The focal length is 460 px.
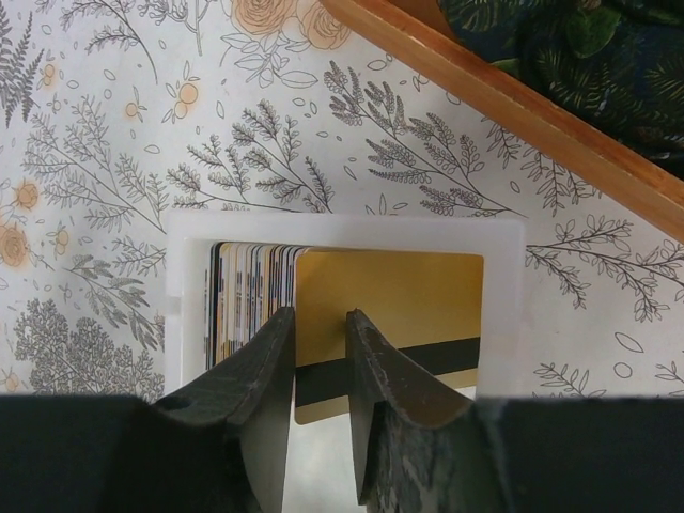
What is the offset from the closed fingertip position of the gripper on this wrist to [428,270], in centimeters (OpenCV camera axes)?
(3.6, -1.5, 0.9)

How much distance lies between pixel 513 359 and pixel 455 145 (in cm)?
10.9

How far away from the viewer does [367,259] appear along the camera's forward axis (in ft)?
0.482

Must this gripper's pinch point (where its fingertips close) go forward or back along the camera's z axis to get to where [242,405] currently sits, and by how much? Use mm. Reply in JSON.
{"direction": "back", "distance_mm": 79}

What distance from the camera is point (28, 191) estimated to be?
30.4 cm

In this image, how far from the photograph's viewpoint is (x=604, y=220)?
0.609ft

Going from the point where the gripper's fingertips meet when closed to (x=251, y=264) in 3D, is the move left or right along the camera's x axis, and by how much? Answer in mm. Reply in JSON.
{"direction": "left", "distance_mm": 25}

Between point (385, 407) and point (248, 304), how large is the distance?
0.101 m

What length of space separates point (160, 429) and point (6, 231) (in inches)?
13.95

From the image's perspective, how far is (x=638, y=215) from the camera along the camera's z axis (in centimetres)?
17.9

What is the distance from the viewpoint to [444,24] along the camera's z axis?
0.175m

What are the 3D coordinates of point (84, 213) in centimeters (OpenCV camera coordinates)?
(-16.3, -2.7, 28.6)

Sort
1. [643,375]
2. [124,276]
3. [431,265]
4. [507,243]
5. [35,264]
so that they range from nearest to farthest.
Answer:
[507,243] < [431,265] < [643,375] < [124,276] < [35,264]

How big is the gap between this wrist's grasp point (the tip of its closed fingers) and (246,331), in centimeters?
3.3

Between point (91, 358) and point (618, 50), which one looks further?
point (91, 358)

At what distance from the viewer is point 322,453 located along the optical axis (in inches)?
9.09

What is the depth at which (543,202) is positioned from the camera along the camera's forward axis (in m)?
0.193

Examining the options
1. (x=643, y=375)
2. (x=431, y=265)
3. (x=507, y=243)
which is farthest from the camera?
(x=643, y=375)

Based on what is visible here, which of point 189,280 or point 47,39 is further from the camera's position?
point 47,39

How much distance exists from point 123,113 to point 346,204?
154 millimetres

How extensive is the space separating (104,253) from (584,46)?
26.8 cm

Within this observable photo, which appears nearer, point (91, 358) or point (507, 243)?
point (507, 243)

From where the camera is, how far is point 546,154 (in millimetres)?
189

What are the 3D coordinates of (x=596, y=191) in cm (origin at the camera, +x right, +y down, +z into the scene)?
(10.0, -2.5, 18.6)

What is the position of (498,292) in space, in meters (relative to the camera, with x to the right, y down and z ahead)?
(0.042, 0.010, 0.126)

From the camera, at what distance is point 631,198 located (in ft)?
0.539

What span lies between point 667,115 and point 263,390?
0.136 metres
